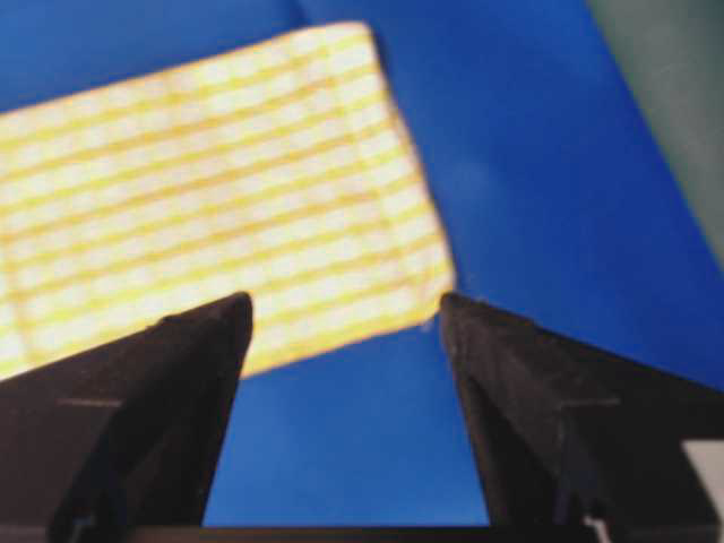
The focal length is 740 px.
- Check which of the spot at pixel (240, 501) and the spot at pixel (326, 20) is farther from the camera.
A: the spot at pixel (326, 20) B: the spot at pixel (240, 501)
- A
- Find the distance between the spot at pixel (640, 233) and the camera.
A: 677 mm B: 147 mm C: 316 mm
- C
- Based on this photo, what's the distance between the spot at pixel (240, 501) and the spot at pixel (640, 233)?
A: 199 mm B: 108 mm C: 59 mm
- A
